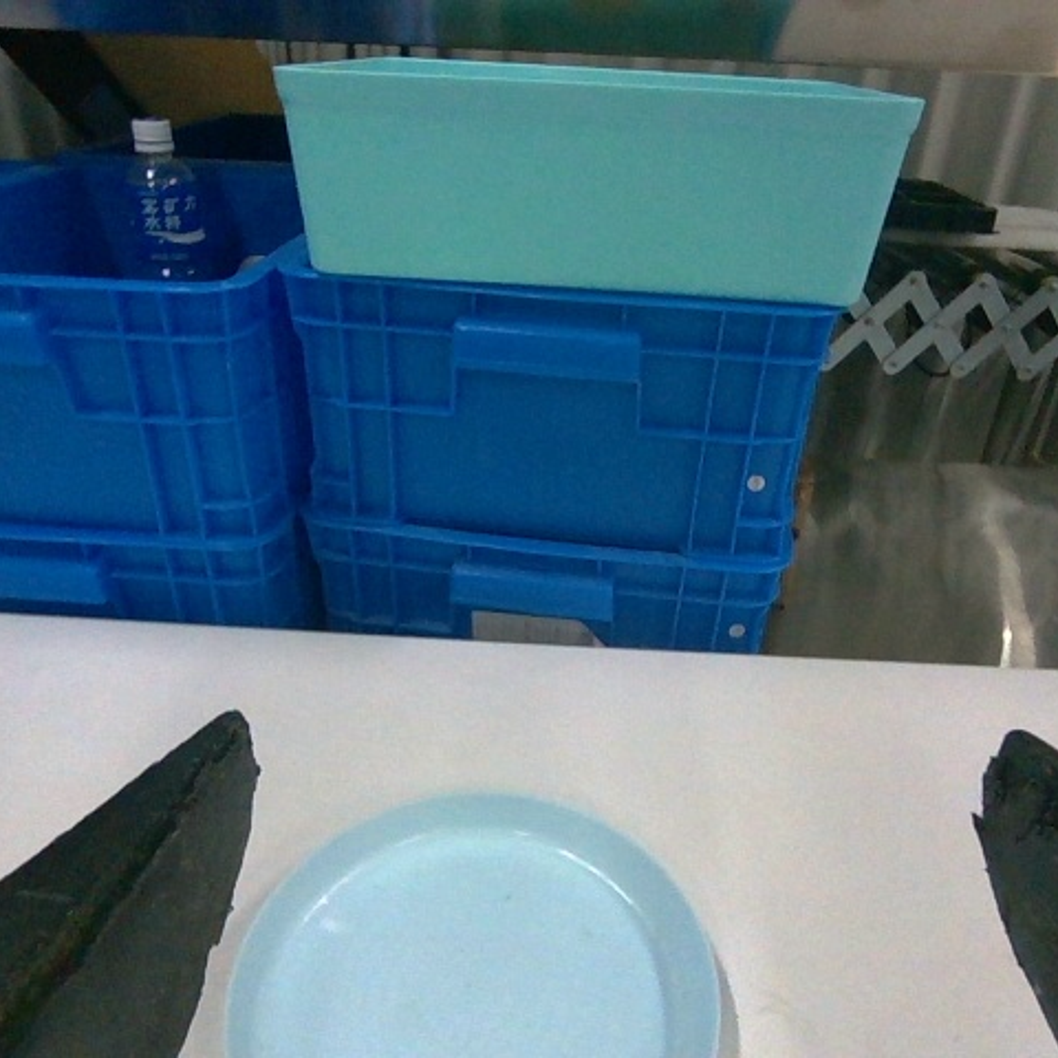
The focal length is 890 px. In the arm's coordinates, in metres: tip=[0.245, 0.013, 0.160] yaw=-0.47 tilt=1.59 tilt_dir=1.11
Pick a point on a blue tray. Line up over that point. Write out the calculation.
Blue tray: at (477, 937)
Going straight down, the gripper lands: below the image
Gap right in the image ≈ -0.030 m
Gap up in the image ≈ 0.165 m
Image right, in the arm's axes = (cos(yaw), sin(yaw)) = (cos(-0.47), sin(-0.47)) = (0.892, -0.453)
Image up, in the arm's axes = (-sin(yaw), cos(yaw)) = (0.453, 0.892)
Move = gap right × image right + gap up × image up = -0.030 × (0.892, -0.453) + 0.165 × (0.453, 0.892) = (0.048, 0.161) m
Goal = tip + move = (0.245, 0.013) + (0.048, 0.161) = (0.293, 0.174) m
Distance to move = √(0.048² + 0.161²) = 0.168 m
Lined up before moving (within 0.02 m)? 0.168 ≥ 0.02, so no
